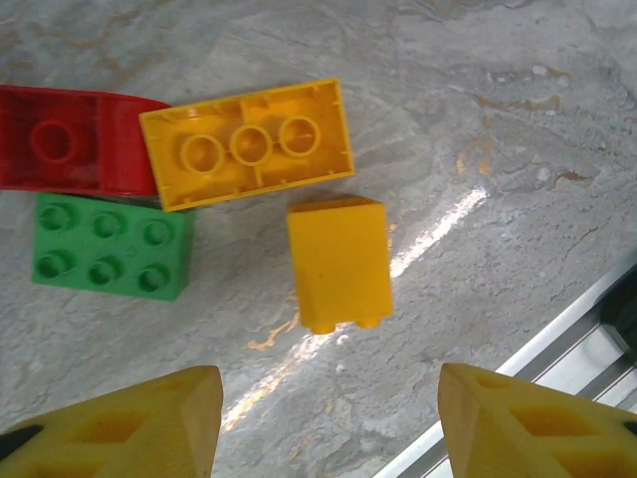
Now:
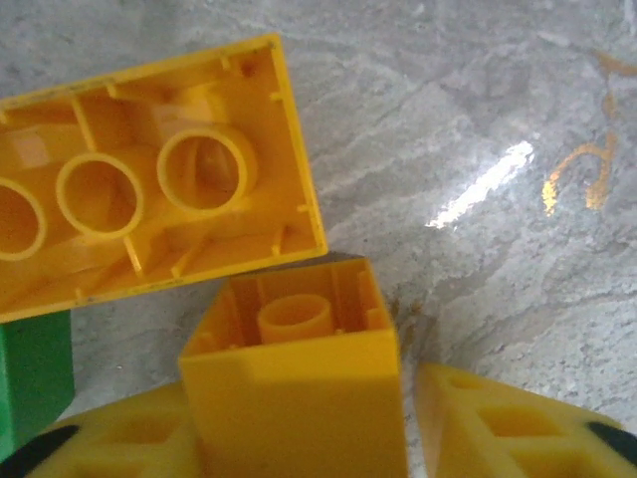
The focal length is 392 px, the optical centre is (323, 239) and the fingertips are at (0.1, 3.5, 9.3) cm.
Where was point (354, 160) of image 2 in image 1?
[360, 144]
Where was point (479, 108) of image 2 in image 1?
[422, 119]
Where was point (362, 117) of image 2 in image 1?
[365, 122]
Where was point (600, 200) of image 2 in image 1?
[486, 169]
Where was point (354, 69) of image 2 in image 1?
[361, 98]
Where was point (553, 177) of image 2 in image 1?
[461, 156]
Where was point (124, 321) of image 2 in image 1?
[226, 233]
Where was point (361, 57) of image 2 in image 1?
[365, 92]
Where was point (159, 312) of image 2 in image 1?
[247, 227]
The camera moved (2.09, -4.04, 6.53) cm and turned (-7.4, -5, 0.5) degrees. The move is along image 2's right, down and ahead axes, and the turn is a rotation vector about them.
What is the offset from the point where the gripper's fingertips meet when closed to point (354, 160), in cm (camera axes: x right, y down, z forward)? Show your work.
Same point in image 1: (360, 144)
Lens distortion: small
With the camera's turn undone = (360, 144) rotated by (7.4, 5, -0.5) degrees = (396, 86)
Shift in y = 86 - 160 = -74 px
Pixels from centre = 86 - 239 = -153 px
Depth = (focal length * move down - pixels from centre * move ahead) / shift = (392 * (-4.04) - (-153) * 6.53) / (-74) = (-1583.68 - (-999.09)) / (-74) = -584.59 / (-74) = 7.9 cm
Right of the camera = (x - centre x) * depth / focal length = (354 - 323) * 7.9 / 392 = 0.6 cm
Down from the camera = (y - centre y) * depth / focal length = (160 - 239) * 7.9 / 392 = -1.6 cm
Offset = (right, down, depth) - fingertips = (0.6, -1.6, 7.9) - (0.1, 3.5, 9.3) = (0.5, -5.1, -1.4) cm
Is that point where the fingertips would close? no
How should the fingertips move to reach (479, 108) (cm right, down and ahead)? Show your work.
Same point in image 1: (422, 119)
Lens distortion: small
With the camera's turn undone = (422, 119) rotated by (7.4, 5, -0.5) degrees = (464, 56)
Shift in y = 56 - 108 = -52 px
Pixels from centre = 56 - 239 = -183 px
Depth = (focal length * move down - pixels from centre * move ahead) / shift = (392 * (-4.04) - (-183) * 6.53) / (-52) = (-1583.68 - (-1194.99)) / (-52) = -388.69 / (-52) = 7.5 cm
Right of the camera = (x - centre x) * depth / focal length = (479 - 323) * 7.5 / 392 = 3.0 cm
Down from the camera = (y - centre y) * depth / focal length = (108 - 239) * 7.5 / 392 = -2.5 cm
Offset = (right, down, depth) - fingertips = (3.0, -2.5, 7.5) - (0.1, 3.5, 9.3) = (2.9, -6.0, -1.8) cm
Is that point where the fingertips would close? no
